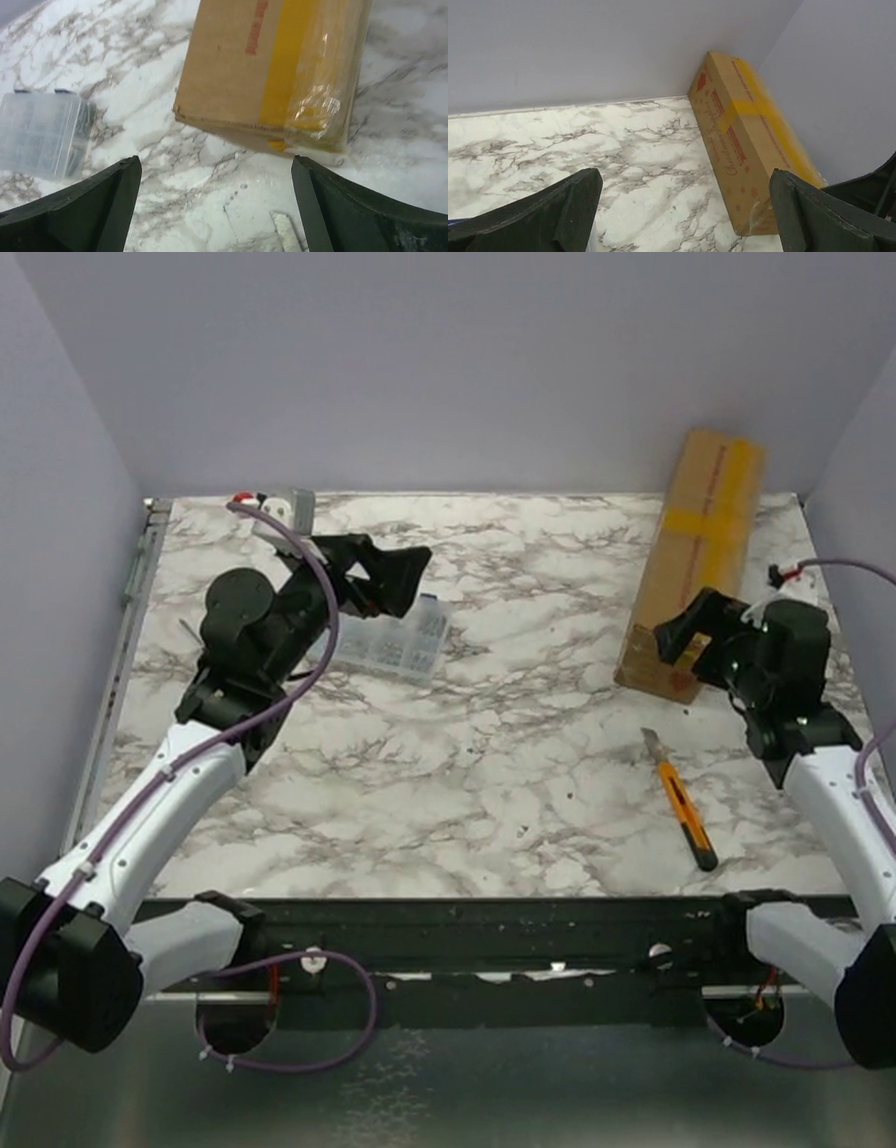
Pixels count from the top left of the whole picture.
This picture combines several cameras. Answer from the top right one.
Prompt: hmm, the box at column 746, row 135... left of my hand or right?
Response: right

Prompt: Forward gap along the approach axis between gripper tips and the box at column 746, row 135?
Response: 0.292 metres

